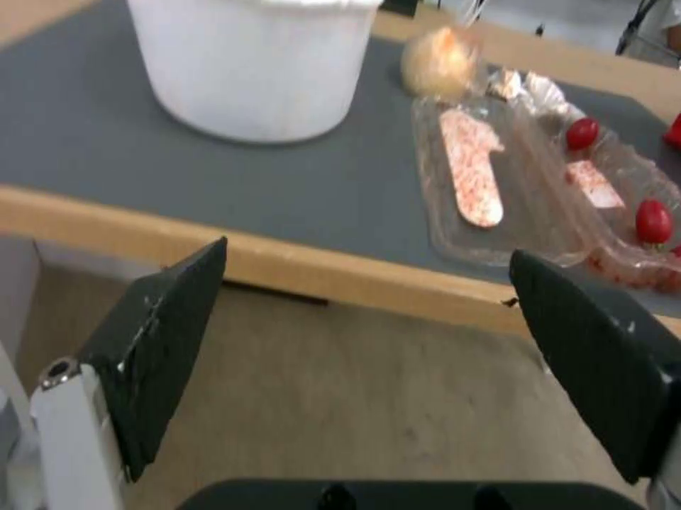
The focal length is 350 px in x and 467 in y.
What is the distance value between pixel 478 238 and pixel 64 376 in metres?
0.244

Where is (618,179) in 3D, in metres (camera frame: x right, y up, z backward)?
(0.248, 0.049, -0.304)

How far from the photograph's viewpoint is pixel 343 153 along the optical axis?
11.56 inches

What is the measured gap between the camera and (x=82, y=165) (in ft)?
0.756

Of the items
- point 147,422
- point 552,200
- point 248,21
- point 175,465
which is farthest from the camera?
point 175,465

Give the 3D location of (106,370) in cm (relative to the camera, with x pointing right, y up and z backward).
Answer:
(-4.6, -1.7, -6.7)

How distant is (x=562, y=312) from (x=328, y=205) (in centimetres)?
17.3

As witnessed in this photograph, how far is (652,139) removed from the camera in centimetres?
43.9

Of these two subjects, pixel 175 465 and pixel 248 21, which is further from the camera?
pixel 175 465

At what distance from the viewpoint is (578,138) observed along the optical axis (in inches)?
13.82

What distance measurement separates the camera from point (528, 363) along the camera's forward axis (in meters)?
1.180

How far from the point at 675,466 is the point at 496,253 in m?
0.179

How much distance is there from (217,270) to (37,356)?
3.802 ft

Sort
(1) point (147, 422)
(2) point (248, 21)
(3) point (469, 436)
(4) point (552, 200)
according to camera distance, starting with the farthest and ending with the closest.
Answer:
(3) point (469, 436) > (4) point (552, 200) > (2) point (248, 21) > (1) point (147, 422)

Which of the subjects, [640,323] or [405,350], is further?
[405,350]

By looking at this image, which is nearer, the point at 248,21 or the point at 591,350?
the point at 591,350

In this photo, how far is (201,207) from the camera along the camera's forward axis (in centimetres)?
22.6

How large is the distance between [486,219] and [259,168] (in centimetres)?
17.5

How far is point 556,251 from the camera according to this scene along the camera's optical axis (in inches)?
9.34

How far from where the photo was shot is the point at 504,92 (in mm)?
423

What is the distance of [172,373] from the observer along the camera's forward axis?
0.085 meters

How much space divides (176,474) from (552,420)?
42.26 inches

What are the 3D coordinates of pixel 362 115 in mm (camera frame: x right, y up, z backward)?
(23, 103, -342)
